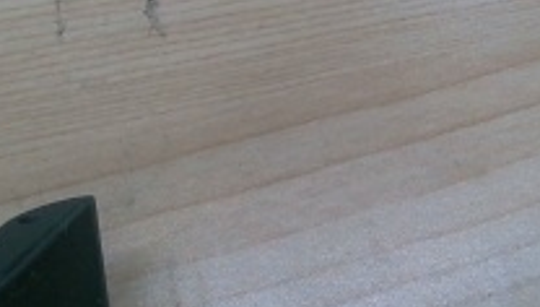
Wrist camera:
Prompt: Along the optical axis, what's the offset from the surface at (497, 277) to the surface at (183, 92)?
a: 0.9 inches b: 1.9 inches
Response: a

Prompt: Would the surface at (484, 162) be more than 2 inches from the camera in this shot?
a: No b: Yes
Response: b

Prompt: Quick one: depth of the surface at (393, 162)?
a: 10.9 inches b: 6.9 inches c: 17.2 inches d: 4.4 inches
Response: d

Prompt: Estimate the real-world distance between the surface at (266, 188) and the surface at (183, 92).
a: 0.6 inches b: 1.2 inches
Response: b

